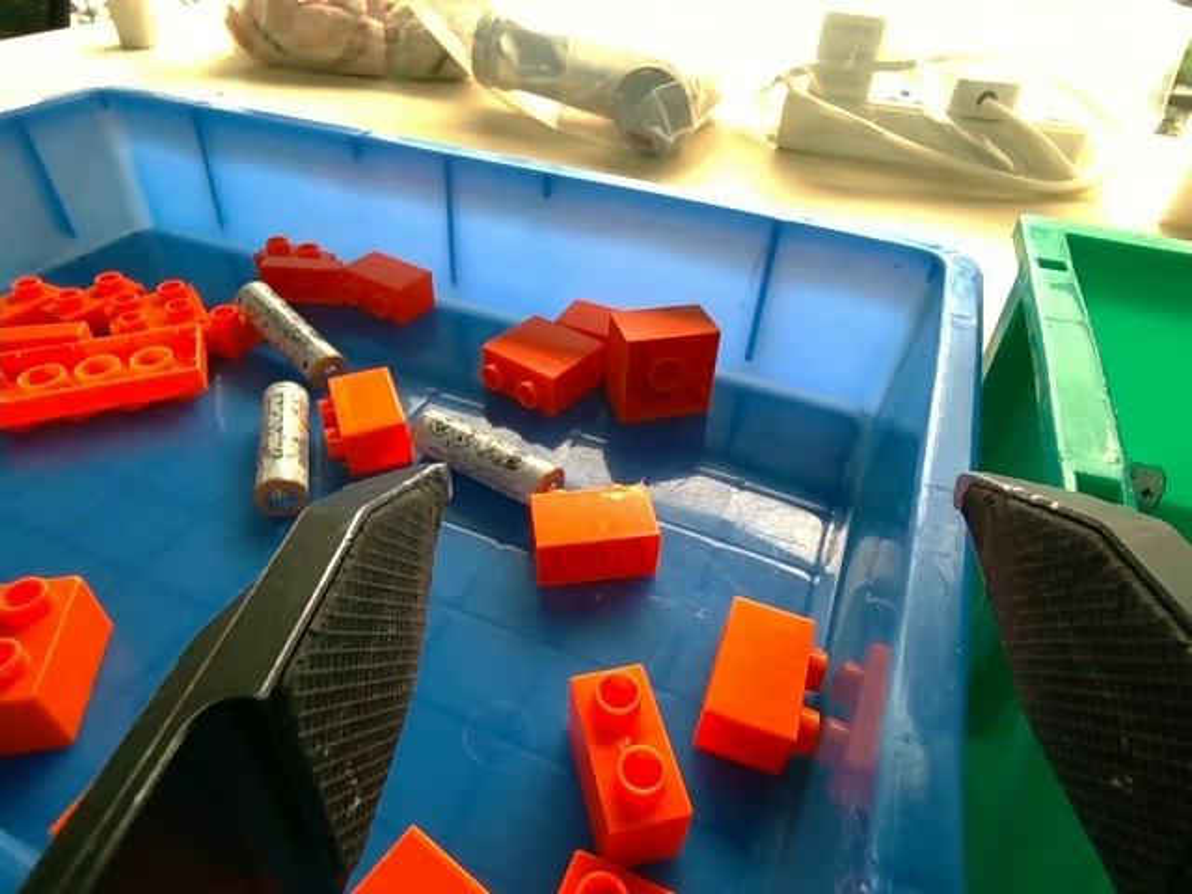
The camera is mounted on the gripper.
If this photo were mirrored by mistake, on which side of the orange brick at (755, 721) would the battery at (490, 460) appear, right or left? Right.
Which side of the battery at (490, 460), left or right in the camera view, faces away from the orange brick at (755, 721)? Left.
